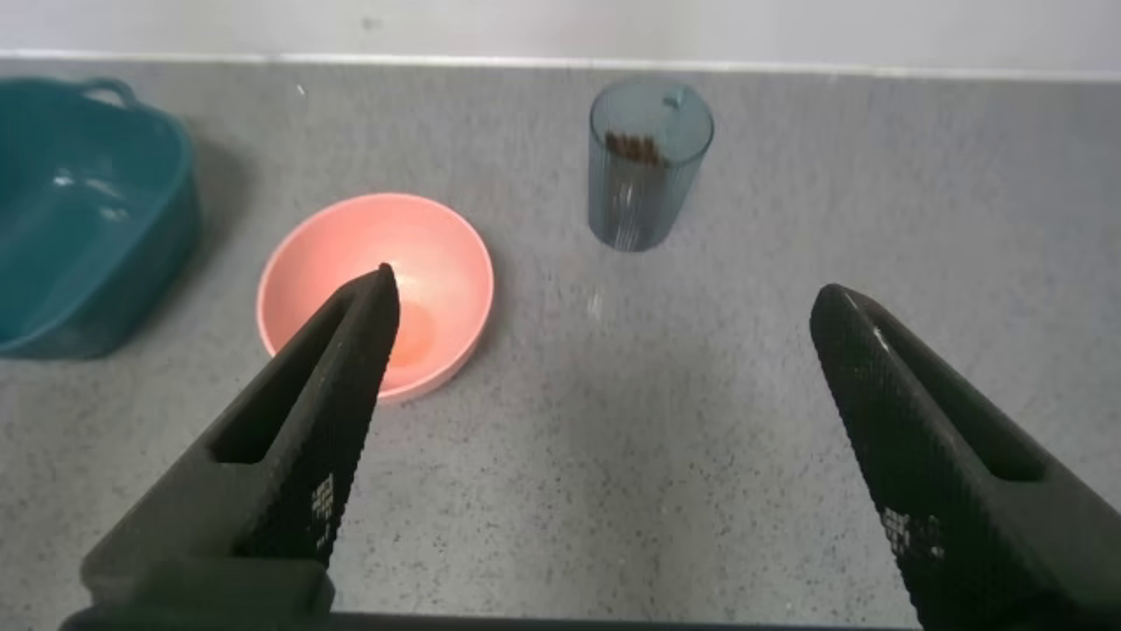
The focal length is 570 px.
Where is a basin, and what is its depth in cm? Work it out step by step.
Pixel: (79, 209)
Opposite edges: (100, 79), (100, 356)
Size in pixels = 356 − 79 = 277 px
Actual size ≈ 21.0 cm
Depth = focal length × actual size ÷ size in pixels = 570 × 21.0 ÷ 277 = 43.2 cm
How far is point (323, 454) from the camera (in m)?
0.084
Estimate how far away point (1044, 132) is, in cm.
53.7
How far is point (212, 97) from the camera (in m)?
0.532
